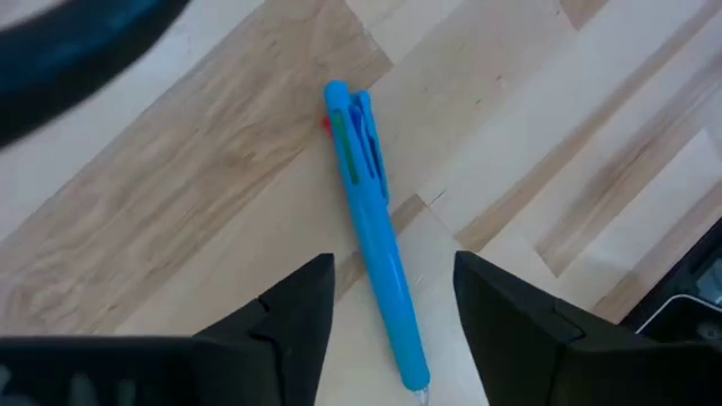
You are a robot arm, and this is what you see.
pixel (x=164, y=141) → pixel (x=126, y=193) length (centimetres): 2.2
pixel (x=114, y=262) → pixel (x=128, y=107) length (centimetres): 5.5
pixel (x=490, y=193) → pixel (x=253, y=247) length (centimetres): 10.3
